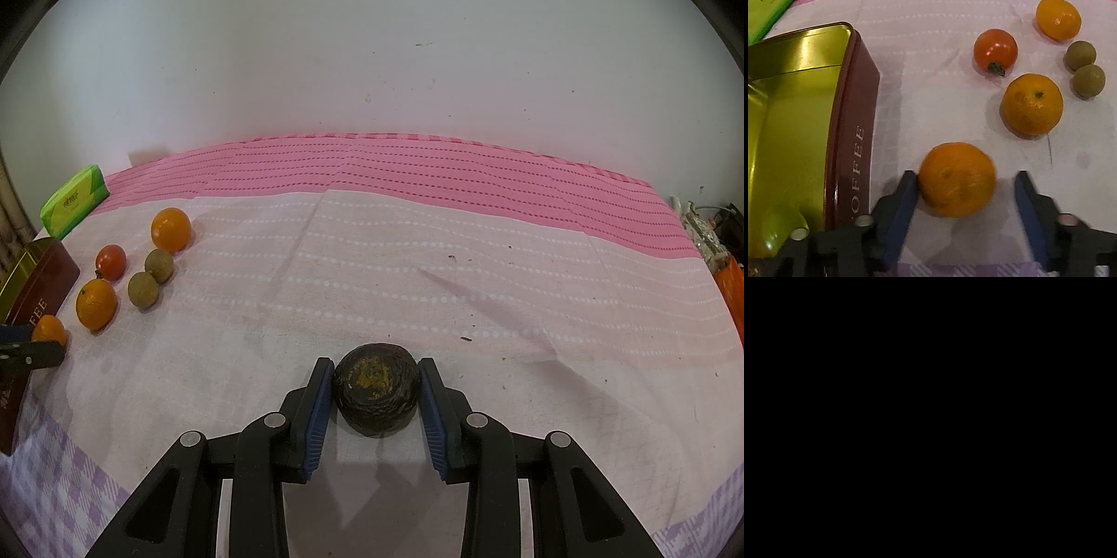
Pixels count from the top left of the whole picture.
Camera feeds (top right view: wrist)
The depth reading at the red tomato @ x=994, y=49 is 144 mm.
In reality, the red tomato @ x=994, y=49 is 30 mm wide.
